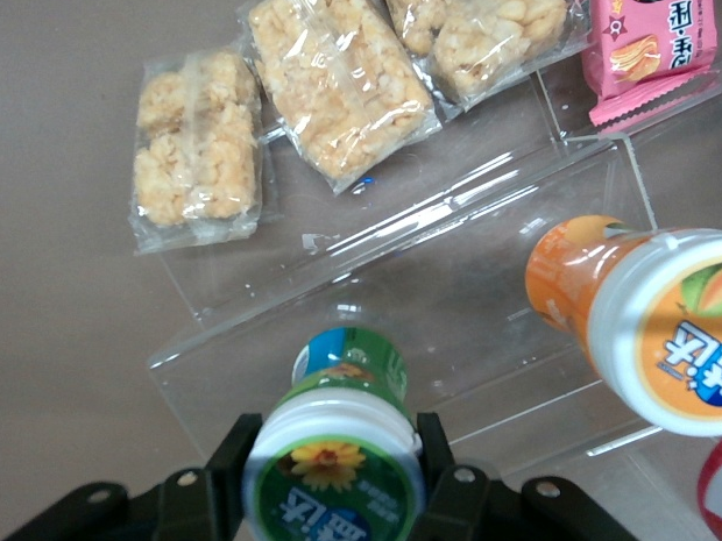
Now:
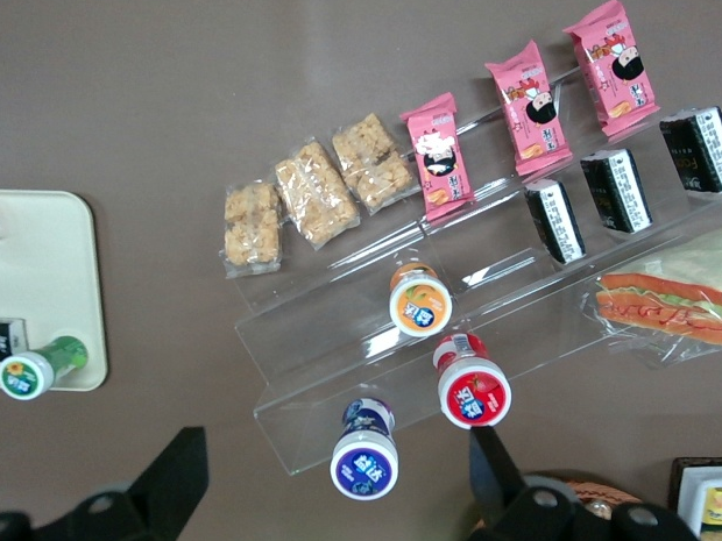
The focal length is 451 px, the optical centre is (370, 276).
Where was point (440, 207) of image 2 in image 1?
[635, 89]
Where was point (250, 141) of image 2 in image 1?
out of view
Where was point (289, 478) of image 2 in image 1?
out of view
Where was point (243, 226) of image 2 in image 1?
[176, 139]
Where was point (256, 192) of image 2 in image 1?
[207, 69]
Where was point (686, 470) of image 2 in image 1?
out of view
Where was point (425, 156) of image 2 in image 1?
out of view
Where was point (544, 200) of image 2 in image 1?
out of view
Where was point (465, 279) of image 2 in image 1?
hidden
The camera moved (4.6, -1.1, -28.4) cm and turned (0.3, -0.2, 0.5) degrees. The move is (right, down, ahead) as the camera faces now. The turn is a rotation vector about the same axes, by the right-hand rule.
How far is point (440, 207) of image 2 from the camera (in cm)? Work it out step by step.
Match in image 1: (635, 89)
Lens distortion: small
Corrected for the turn = (635, 89) rotated by (-0.3, 0.2, -0.5) degrees = (635, 89)
Shift in x = 635 - 440 = 195 px
Pixels from centre = 635 - 370 = 265 px
Depth = (focal length · move right - pixels from centre · move ahead) / shift = (451 · 4.6 - 265 · (-28.4)) / 195 = (2074.6 - (-7526)) / 195 = 9600.6 / 195 = 49.2 cm
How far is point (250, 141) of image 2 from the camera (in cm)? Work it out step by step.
Match in image 1: out of view, so can't triangulate
Depth ≈ 53.9 cm
